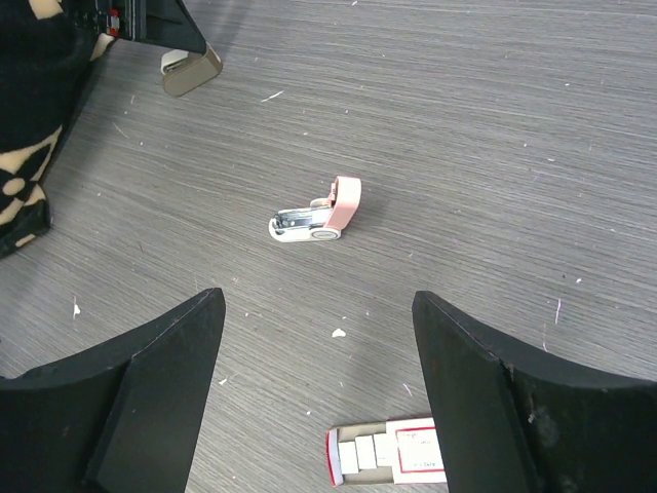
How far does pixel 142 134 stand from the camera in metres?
0.445

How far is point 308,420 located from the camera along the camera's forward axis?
11.85 inches

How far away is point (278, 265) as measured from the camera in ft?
1.132

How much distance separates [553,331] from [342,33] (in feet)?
1.059

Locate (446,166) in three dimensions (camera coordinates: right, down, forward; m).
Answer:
(0.098, -0.067, 0.320)

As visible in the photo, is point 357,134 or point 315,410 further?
point 357,134

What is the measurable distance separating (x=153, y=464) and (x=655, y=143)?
13.66 inches

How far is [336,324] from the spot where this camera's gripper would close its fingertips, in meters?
0.170

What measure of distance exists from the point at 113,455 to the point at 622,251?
30.6 centimetres

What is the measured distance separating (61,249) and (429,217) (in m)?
0.391

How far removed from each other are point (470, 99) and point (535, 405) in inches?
12.40

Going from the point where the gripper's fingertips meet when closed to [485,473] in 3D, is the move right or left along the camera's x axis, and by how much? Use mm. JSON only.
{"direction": "right", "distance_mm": 37}

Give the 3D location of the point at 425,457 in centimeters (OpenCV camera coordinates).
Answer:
(6.6, 13.3, 25.7)

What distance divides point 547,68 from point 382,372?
0.268m

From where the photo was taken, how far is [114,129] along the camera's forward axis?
462 millimetres

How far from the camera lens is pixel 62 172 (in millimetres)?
473

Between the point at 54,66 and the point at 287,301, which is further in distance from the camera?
the point at 54,66

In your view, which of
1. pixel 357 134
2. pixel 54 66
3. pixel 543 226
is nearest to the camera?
pixel 543 226

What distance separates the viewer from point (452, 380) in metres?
0.106

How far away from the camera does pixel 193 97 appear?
435 mm

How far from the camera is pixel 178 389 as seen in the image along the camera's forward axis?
10.6 cm

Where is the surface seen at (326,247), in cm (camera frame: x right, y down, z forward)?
(0.3, -0.3, 33.5)

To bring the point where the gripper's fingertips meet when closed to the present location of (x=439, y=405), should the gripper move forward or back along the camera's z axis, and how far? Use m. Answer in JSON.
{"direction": "back", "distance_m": 0.032}

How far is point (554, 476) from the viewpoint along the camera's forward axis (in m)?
0.064

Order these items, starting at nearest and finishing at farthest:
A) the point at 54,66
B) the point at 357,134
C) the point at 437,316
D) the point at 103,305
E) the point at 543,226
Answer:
1. the point at 437,316
2. the point at 543,226
3. the point at 357,134
4. the point at 103,305
5. the point at 54,66

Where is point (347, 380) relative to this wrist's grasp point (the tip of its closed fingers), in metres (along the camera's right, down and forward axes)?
(0.020, 0.078, 0.150)

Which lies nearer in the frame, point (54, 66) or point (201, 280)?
point (201, 280)
